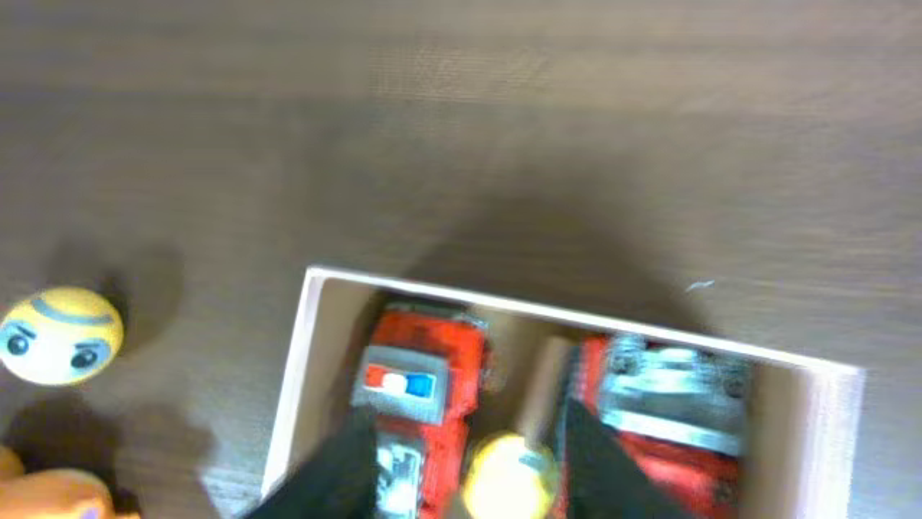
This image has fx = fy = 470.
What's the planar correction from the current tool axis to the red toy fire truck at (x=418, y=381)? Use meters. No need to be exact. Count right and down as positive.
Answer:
(-0.02, 0.06)
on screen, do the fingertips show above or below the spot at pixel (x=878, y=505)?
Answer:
above
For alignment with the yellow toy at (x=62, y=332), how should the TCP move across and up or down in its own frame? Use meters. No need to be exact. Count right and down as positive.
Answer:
(-0.23, 0.08)
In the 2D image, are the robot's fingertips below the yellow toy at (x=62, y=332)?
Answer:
yes
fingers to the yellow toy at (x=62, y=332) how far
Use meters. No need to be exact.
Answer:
0.28
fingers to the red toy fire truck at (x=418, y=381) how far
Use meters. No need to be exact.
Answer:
0.11
